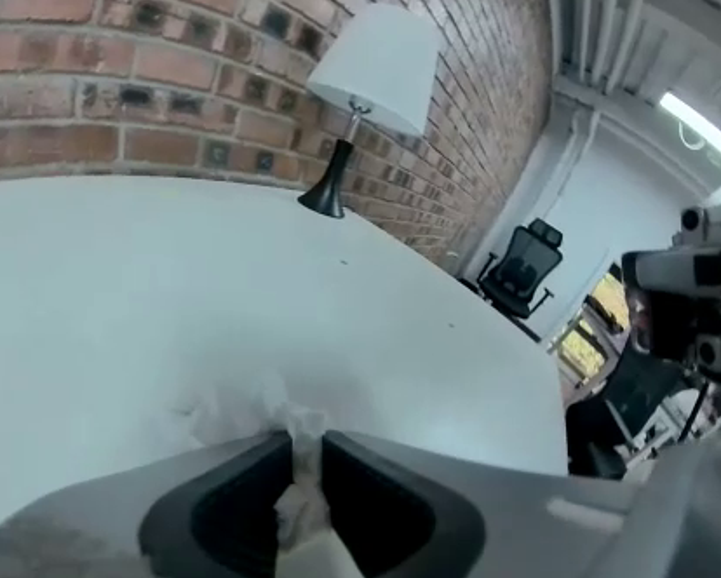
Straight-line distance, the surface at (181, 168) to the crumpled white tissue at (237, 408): 0.403 metres.
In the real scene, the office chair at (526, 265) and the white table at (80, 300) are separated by 2.922 metres, point to point.
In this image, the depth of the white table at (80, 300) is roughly 0.103 metres.
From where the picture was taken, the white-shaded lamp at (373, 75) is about 0.327 metres away.
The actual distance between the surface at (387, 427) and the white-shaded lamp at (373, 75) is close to 0.426 metres.
